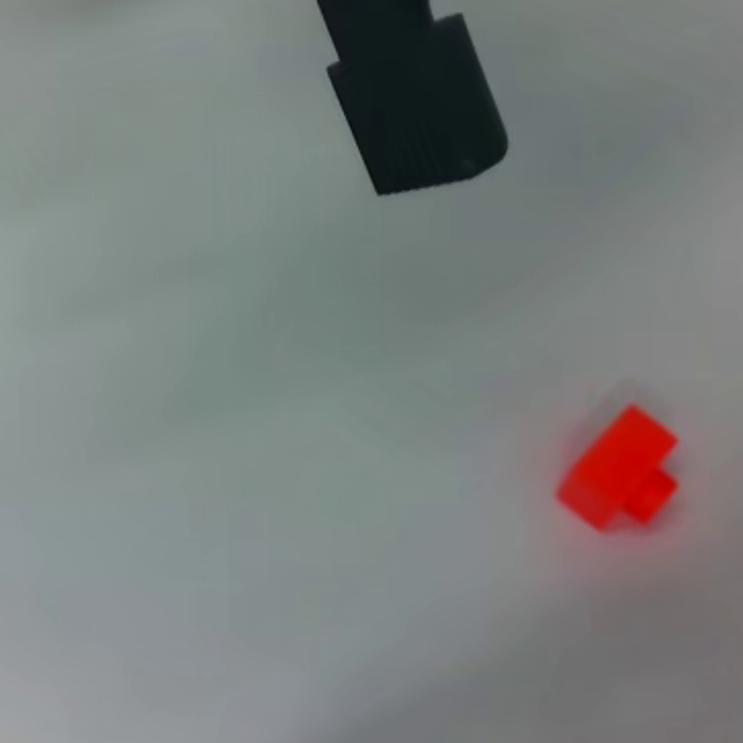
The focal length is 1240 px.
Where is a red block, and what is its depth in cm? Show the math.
Location: (619, 469)
Edge pixels: (585, 522), (668, 429)
Apparent span = √((668 − 585)² + (522 − 429)²) = 125 px
Real span ≈ 2.0 cm
Depth = focal length × real span ÷ apparent span = 1240 × 2.0 ÷ 125 = 19.8 cm
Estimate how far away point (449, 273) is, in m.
0.229
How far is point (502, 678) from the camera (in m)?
0.200
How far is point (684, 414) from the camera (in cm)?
21.4
